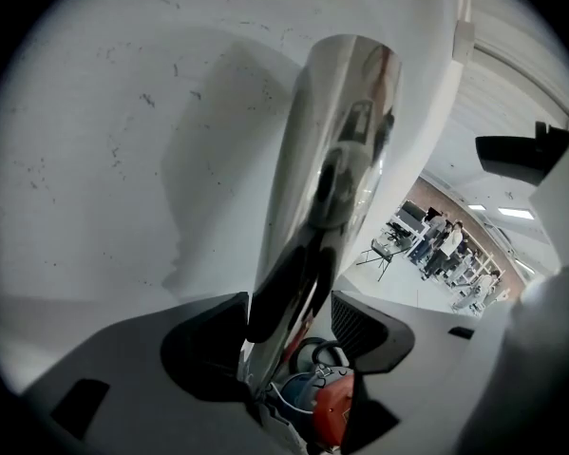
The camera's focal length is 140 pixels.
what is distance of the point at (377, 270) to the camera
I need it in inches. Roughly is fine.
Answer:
Looks like 86 inches.
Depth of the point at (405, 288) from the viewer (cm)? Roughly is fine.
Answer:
I'd estimate 202 centimeters.
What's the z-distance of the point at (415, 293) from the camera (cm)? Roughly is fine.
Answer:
196 centimeters from the camera.
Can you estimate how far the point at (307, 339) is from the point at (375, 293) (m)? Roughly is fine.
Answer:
Just about 1.56 meters.
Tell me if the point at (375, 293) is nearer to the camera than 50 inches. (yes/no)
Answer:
no
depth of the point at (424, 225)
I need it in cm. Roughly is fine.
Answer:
I'd estimate 255 centimeters.
